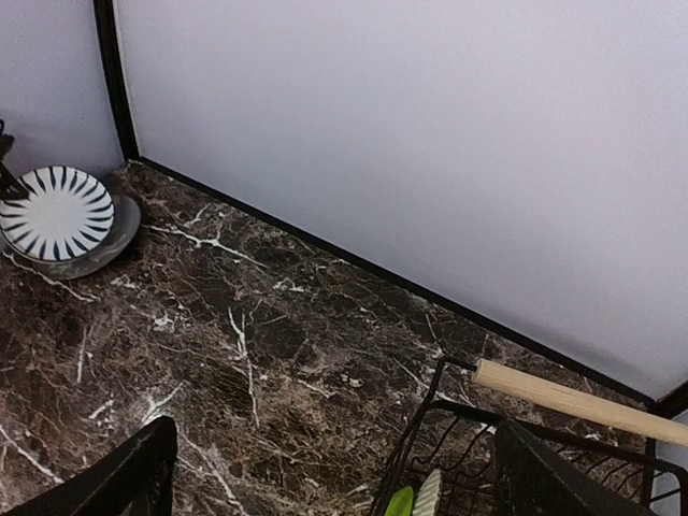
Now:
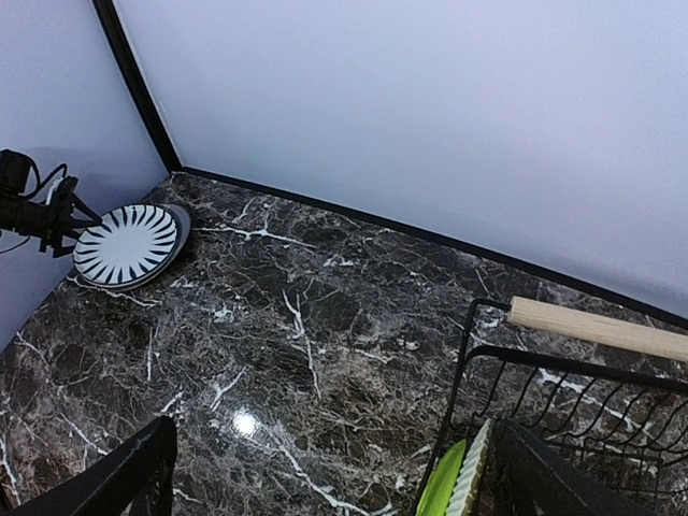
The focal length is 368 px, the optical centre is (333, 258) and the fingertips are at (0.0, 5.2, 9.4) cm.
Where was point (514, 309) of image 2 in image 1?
[480, 371]
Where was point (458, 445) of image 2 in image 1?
[405, 491]
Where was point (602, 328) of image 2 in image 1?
[563, 398]
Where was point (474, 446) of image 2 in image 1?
[425, 497]
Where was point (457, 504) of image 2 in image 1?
out of view
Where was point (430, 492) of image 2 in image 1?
out of view
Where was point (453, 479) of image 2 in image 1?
out of view
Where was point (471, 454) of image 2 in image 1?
[423, 504]
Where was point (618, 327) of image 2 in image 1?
[577, 398]
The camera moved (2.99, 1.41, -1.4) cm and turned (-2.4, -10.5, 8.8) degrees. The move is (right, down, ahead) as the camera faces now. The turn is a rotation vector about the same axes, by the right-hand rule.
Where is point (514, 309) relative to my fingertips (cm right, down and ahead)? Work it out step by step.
Match in image 1: (480, 371)
Lens distortion: significant, but it mostly cancels in the depth
Corrected for the turn = (480, 371) rotated by (2.4, 10.5, -8.8) degrees = (579, 334)
Shift in x = 579 - 514 = 65 px
Pixels from centre = 579 - 333 = 246 px
Depth = (focal length * move right - pixels from centre * move ahead) / shift = (368 * 2.99 - 246 * (-1.4)) / 65 = (1100.32 - (-344.4)) / 65 = 1444.72 / 65 = 22.2 cm
Right of the camera: about 11.9 cm
Down from the camera: about 3.3 cm
Offset = (right, down, depth) - fingertips = (11.9, 3.3, 22.2) - (0.0, 5.2, 9.4) = (11.9, -1.9, 12.8) cm
If I closed now, would that point be between the fingertips? no
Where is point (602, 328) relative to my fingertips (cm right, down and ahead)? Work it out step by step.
Match in image 1: (563, 398)
Lens distortion: significant, but it mostly cancels in the depth
Corrected for the turn = (563, 398) rotated by (2.4, 10.5, -8.8) degrees = (687, 353)
Shift in x = 687 - 602 = 85 px
Pixels from centre = 687 - 333 = 354 px
Depth = (focal length * move right - pixels from centre * move ahead) / shift = (368 * 2.99 - 354 * (-1.4)) / 85 = (1100.32 - (-495.6)) / 85 = 1595.92 / 85 = 18.8 cm
Right of the camera: about 17.1 cm
Down from the camera: about 4.4 cm
Offset = (right, down, depth) - fingertips = (17.1, 4.4, 18.8) - (0.0, 5.2, 9.4) = (17.1, -0.8, 9.4) cm
If I closed now, would that point be between the fingertips? no
